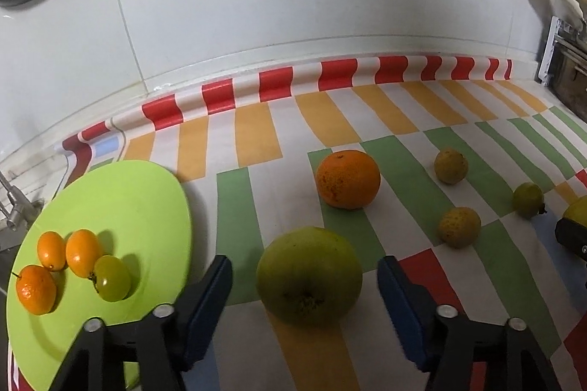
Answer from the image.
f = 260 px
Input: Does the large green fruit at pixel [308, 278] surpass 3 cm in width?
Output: Yep.
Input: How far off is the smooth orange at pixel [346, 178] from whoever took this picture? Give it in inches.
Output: 6.2 in.
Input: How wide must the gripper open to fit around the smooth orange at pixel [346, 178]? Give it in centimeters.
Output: 4.1 cm.
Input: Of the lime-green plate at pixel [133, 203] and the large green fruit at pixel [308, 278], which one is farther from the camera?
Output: The lime-green plate.
